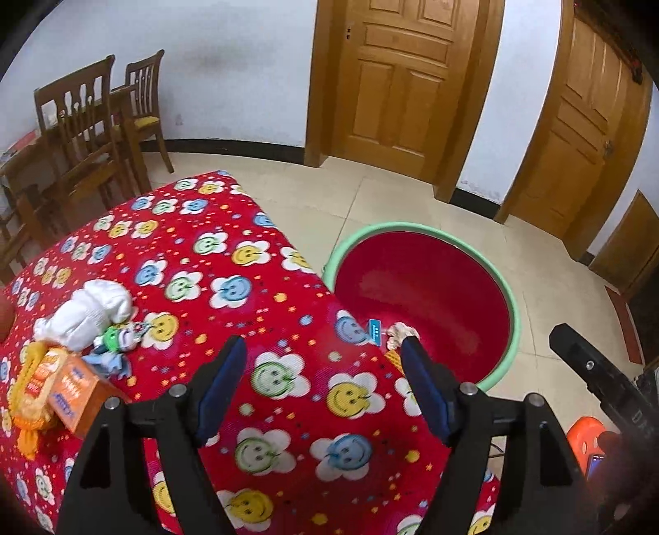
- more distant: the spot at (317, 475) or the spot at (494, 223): The spot at (494, 223)
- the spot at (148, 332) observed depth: 17.1 cm
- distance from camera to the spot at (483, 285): 30.6 cm
